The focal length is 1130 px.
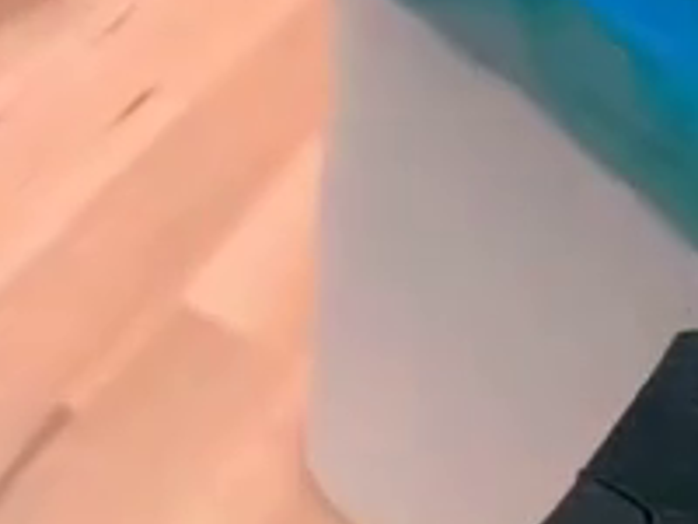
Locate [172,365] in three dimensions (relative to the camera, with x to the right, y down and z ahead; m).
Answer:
(-0.051, 0.031, 0.371)

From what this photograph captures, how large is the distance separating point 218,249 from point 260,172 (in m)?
0.03

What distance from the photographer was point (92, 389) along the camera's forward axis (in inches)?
14.36

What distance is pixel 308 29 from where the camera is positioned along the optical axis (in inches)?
17.70

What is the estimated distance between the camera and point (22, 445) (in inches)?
13.93

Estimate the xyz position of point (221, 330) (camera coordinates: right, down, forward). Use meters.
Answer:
(-0.037, 0.021, 0.378)

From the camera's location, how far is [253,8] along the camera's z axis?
45.2 cm

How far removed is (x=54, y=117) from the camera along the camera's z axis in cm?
41.5

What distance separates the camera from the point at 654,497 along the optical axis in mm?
70

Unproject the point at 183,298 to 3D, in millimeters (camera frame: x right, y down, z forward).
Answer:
(-49, 11, 383)

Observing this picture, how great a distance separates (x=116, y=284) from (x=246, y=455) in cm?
7.0

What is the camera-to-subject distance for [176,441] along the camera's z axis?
1.175ft

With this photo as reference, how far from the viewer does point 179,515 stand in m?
0.35

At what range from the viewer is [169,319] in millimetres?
379

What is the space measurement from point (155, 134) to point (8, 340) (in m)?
0.09
